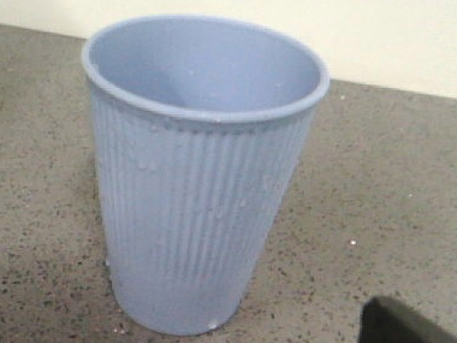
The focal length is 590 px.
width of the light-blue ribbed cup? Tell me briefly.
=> Just about 6.8cm.
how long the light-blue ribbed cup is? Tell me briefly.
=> About 11.5cm.
